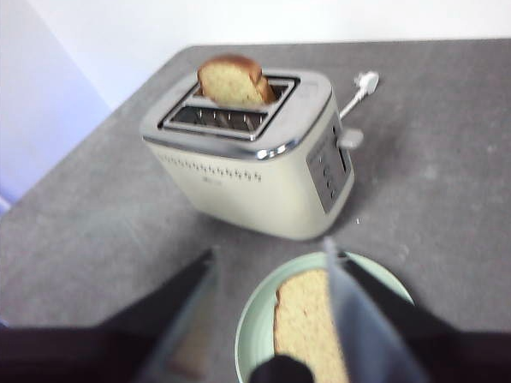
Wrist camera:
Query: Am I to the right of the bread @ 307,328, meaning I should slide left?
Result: Nope.
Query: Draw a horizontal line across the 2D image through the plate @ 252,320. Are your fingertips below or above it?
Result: Above.
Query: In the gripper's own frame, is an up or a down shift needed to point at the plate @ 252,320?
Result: Down.
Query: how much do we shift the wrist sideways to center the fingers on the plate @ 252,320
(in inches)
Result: Left by 1.1 in.
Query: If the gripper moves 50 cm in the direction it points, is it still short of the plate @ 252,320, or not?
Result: Nope.
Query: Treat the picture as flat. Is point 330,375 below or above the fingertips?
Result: Below.
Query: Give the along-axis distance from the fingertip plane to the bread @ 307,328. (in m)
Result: Approx. 0.234 m.
